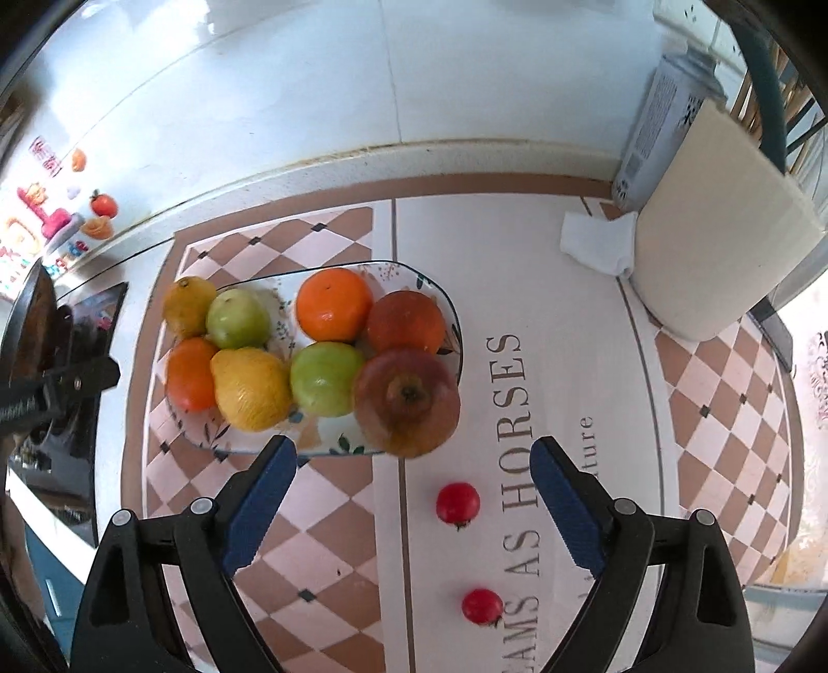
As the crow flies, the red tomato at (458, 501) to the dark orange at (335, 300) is 16 centimetres.
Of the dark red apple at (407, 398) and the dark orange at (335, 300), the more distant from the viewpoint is the dark orange.
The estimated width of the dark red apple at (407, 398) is 6 centimetres.
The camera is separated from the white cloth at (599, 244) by 27 centimetres.
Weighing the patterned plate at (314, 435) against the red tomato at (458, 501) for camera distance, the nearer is the red tomato.
